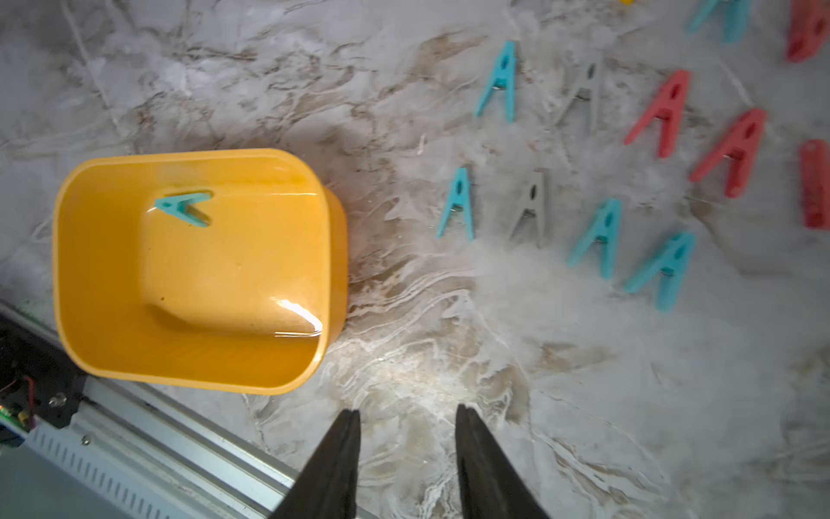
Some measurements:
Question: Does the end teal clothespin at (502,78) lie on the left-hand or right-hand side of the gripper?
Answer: right

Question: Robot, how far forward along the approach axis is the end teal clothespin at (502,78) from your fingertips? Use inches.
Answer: 7.8 in

